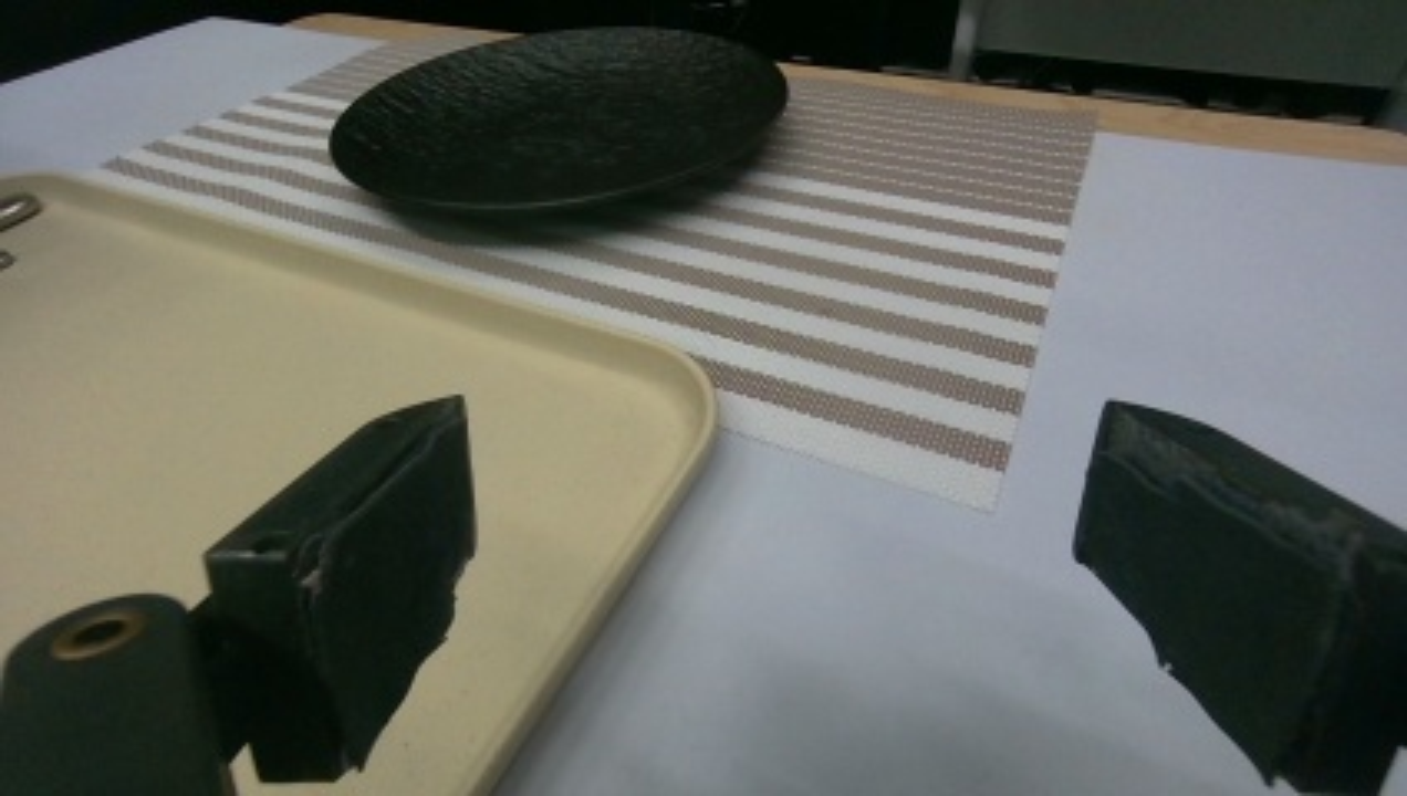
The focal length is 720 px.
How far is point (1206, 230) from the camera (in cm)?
26.7
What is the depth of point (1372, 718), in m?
0.061
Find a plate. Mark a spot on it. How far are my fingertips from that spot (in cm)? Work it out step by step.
Where the fingertips would meet: pixel (759, 439), depth ~ 11.2 cm
Plate: pixel (555, 121), depth ~ 35.2 cm
Forward = object depth - fingertip depth = 35.2 - 11.2 = 24.0 cm
Right of the fingertips ~ -8.0 cm
Down from the fingertips ~ -14.2 cm
Straight-line distance = sqrt(forward**2 + right**2 + down**2) = sqrt(24.0**2 + (-8.0)**2 + (-14.2)**2) = 29.0 cm
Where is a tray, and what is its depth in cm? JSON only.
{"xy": [214, 339], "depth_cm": 24.5}
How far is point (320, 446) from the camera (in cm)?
20.6
